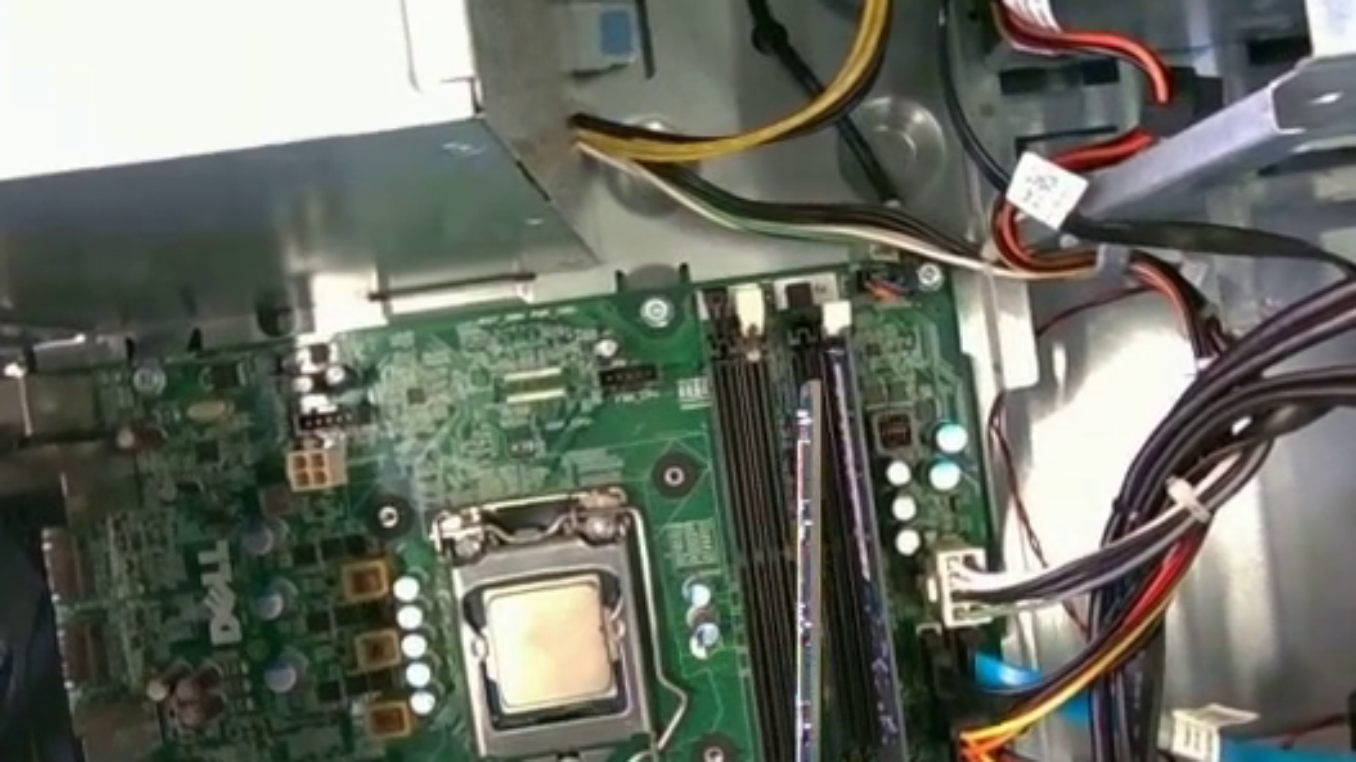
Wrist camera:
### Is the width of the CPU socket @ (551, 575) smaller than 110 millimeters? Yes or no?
Yes

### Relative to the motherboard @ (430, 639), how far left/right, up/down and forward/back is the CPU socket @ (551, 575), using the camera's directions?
Right: 32 millimeters / up: 17 millimeters / back: 2 millimeters

